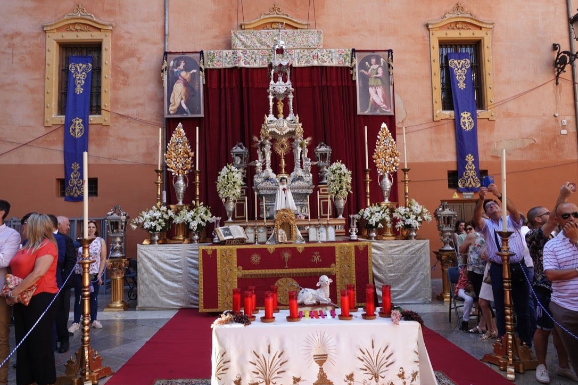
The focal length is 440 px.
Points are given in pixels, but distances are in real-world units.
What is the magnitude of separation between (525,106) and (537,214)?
24.0ft

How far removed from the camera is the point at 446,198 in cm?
1055

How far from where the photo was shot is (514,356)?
4.21 m

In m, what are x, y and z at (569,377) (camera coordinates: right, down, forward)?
(2.48, 1.63, 3.93)

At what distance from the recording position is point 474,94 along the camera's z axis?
1081 centimetres

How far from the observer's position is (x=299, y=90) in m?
10.3

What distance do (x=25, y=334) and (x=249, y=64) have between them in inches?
307

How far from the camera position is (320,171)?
28.3 feet

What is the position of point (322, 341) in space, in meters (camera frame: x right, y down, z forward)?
(0.24, 1.05, 3.15)

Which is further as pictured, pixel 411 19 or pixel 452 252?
pixel 411 19

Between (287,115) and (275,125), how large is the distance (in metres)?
1.98

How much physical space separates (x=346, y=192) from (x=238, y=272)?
7.76 feet

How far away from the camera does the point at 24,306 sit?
3.71 metres

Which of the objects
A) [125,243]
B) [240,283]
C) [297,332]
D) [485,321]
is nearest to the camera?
[297,332]

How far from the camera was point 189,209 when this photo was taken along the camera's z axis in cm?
915

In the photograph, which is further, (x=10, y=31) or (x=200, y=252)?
(x=10, y=31)

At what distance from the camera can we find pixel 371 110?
1025 cm

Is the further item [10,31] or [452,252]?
[10,31]

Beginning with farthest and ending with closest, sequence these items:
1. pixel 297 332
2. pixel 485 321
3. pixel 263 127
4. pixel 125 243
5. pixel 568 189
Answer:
pixel 125 243 > pixel 263 127 > pixel 485 321 > pixel 568 189 > pixel 297 332

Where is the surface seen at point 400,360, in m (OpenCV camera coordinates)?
(0.79, 1.19, 3.15)

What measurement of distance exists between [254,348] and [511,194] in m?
9.44

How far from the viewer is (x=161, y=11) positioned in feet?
35.1

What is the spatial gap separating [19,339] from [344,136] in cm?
786
